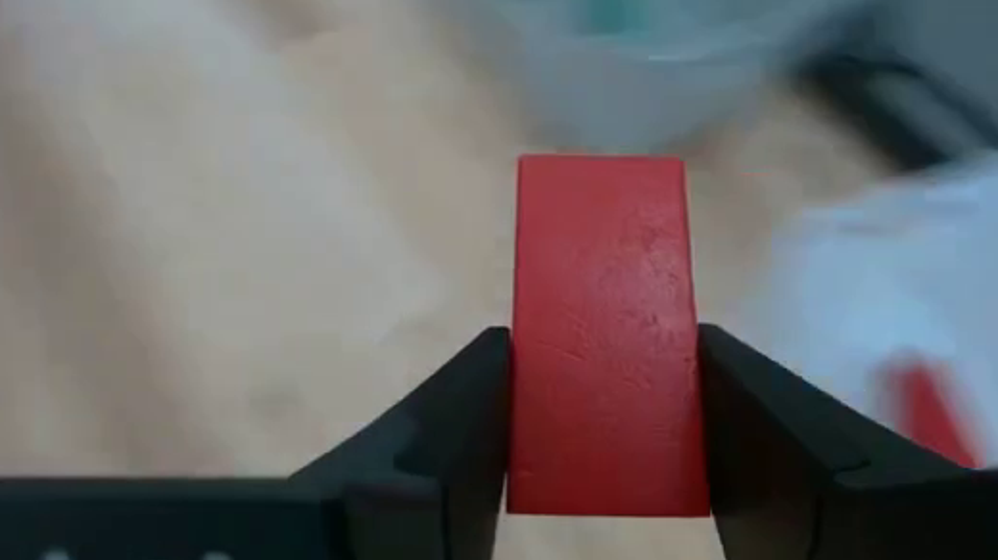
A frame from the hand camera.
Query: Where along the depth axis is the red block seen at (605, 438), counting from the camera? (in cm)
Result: It's roughly 9.1 cm from the lens.
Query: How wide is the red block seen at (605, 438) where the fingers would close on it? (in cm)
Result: Approximately 2.9 cm.
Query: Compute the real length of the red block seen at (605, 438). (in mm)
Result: It comes to about 58 mm.
